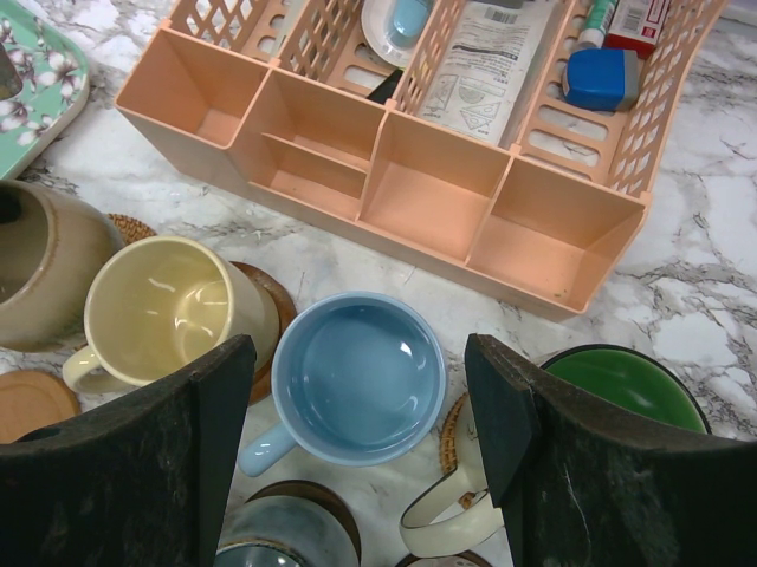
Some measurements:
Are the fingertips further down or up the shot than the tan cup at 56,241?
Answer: Down.
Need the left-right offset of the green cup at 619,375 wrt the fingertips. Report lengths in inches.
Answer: Right 5.3 inches.
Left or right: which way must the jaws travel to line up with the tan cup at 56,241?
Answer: Left.
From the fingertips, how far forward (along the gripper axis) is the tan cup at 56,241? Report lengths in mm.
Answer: 104 millimetres.
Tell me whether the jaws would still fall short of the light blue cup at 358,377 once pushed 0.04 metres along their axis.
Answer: Yes.
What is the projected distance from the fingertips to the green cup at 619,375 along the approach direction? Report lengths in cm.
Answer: 3.7 centimetres.
